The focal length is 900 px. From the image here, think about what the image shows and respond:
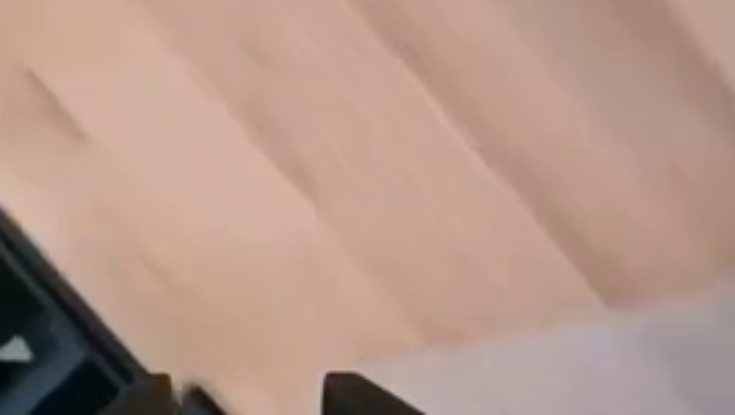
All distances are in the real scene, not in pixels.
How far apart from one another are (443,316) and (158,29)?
99mm

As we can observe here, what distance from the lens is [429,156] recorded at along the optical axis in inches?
8.09

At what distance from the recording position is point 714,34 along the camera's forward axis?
171mm

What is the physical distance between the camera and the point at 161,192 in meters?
0.245

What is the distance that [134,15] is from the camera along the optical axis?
21.9 cm

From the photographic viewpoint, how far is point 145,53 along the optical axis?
0.224 metres

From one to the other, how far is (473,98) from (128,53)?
0.294 ft

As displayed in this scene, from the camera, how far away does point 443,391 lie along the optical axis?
0.782 feet

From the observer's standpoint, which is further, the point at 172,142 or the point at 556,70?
the point at 172,142

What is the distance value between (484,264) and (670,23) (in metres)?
0.067

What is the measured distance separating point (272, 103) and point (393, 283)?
0.054 meters

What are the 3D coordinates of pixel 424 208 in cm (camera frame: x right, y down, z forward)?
(1.2, 0.1, 21.3)

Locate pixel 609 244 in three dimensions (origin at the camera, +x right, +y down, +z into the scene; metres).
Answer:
(0.048, 0.008, 0.199)

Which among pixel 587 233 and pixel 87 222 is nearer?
pixel 587 233

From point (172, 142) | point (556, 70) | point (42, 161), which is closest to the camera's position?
point (556, 70)

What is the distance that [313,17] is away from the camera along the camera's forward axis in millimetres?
200

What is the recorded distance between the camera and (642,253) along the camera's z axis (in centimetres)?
19.7

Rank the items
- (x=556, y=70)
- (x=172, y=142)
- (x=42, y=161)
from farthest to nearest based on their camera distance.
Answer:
(x=42, y=161), (x=172, y=142), (x=556, y=70)

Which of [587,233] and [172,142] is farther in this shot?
[172,142]

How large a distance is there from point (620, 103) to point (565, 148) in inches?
0.55

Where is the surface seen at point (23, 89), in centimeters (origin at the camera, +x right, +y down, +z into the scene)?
(-9.9, -3.5, 24.8)

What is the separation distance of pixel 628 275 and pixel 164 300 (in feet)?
0.441

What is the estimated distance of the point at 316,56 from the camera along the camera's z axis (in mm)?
204
